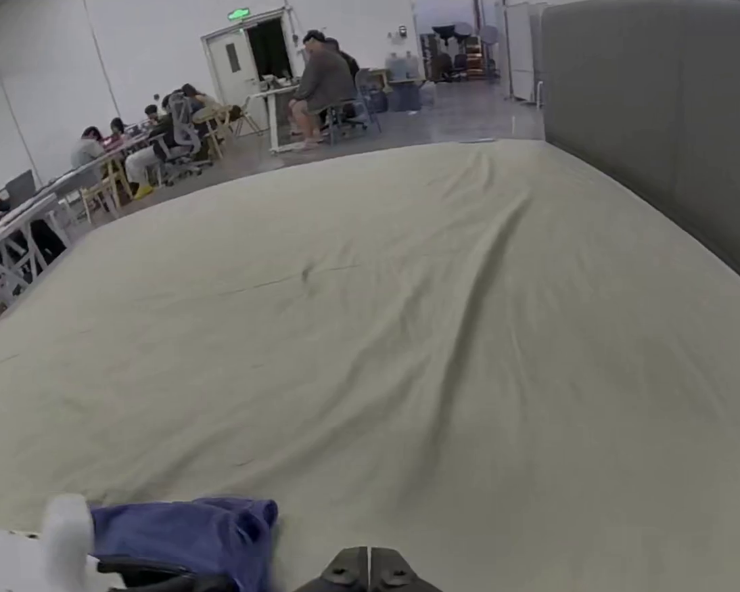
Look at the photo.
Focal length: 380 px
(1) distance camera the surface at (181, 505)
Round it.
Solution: Approx. 11 in
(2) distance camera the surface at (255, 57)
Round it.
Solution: Approx. 232 in
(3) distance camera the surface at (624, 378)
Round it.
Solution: Approx. 14 in
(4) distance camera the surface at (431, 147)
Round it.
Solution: Approx. 52 in
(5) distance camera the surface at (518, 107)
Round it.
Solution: Approx. 220 in
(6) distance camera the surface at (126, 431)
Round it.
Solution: Approx. 16 in
